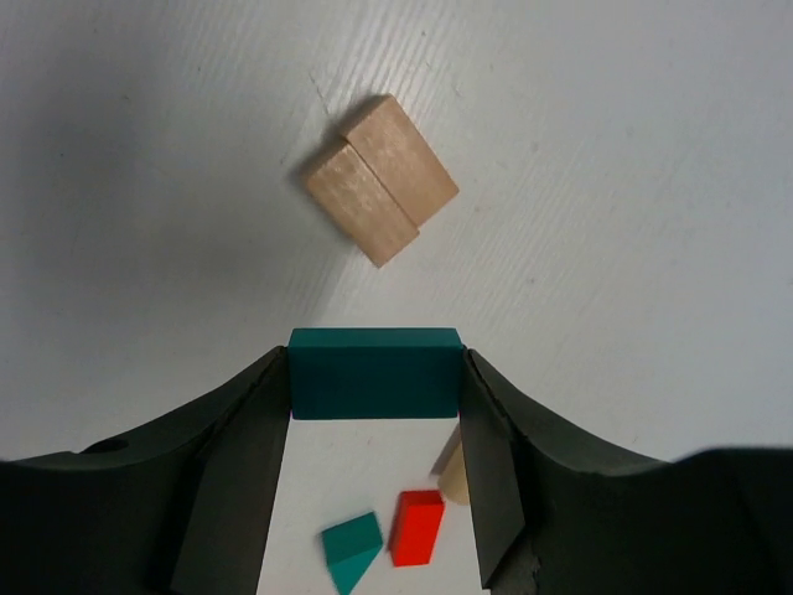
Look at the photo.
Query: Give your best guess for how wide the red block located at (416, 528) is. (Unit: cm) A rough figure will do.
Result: 3 cm
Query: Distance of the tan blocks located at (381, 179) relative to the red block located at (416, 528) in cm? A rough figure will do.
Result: 21 cm
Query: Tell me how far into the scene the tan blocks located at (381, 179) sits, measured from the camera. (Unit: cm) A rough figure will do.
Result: 20 cm
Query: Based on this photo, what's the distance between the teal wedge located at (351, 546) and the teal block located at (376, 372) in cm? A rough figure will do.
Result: 19 cm
